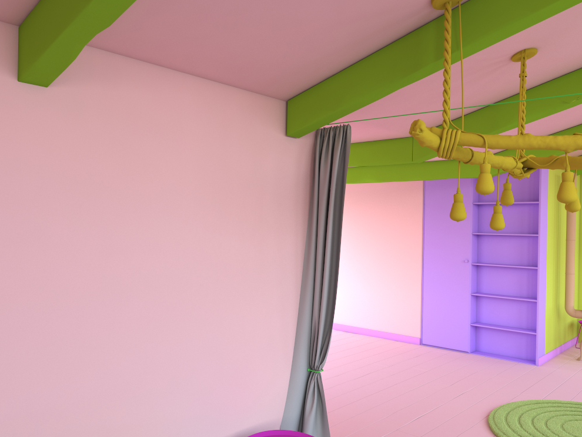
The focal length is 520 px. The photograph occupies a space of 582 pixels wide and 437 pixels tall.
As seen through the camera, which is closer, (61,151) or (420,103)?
(61,151)

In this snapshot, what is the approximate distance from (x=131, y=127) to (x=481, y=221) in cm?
646

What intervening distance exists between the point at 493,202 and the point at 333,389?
3992 mm

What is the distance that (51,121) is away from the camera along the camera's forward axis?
2.80m

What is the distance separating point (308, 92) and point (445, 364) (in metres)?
5.03

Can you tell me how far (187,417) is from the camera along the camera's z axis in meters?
3.47

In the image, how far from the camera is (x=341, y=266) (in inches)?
383

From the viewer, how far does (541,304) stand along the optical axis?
7.47m

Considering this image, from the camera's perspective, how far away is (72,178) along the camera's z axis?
2882mm

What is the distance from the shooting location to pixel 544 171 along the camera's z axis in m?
7.51

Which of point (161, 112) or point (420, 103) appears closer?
point (161, 112)

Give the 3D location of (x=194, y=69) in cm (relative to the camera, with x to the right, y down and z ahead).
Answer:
(-63, -97, 342)

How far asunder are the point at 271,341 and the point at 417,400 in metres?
2.61

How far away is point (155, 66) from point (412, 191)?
6243 millimetres

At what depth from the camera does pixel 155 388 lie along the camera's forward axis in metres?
3.28

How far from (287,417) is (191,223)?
1.81 m

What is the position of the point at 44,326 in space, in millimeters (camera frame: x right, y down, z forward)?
(-1307, 573, 2771)

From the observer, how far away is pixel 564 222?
8342 millimetres

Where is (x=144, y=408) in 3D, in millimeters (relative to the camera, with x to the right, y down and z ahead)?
(-909, 1176, 3221)

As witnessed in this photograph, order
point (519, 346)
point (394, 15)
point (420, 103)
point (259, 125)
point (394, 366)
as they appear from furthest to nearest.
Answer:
point (519, 346) > point (394, 366) > point (420, 103) > point (259, 125) > point (394, 15)

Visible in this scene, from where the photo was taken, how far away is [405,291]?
29.0 ft

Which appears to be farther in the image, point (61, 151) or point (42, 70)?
point (61, 151)

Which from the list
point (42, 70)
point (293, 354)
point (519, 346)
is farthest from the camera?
point (519, 346)
